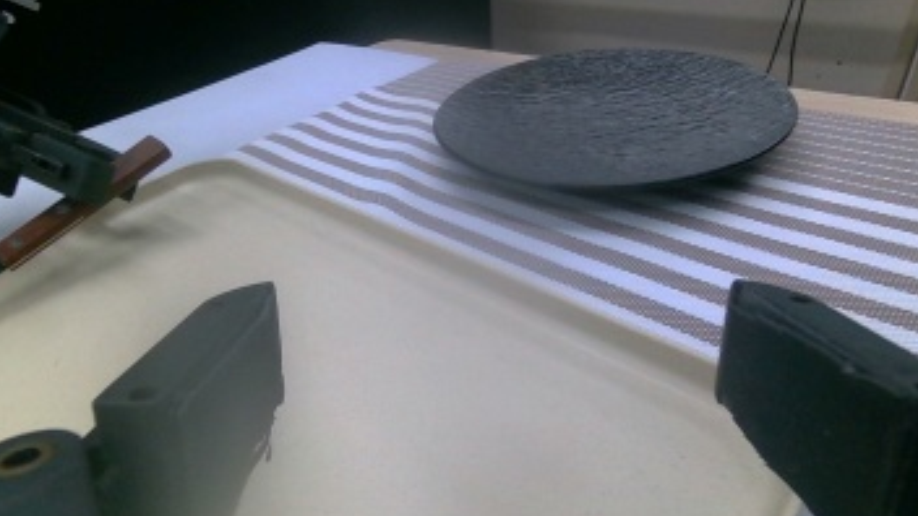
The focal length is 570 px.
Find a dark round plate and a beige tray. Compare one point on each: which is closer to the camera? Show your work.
Dark round plate: at (588, 118), depth ≈ 36.4 cm
Beige tray: at (512, 449), depth ≈ 17.9 cm
Comparison: 17.9 < 36.4
Closer to the camera: beige tray
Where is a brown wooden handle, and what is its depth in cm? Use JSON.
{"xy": [147, 152], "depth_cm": 30.9}
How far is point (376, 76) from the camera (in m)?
0.520
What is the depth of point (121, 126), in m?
0.500
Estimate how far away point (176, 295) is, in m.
0.273
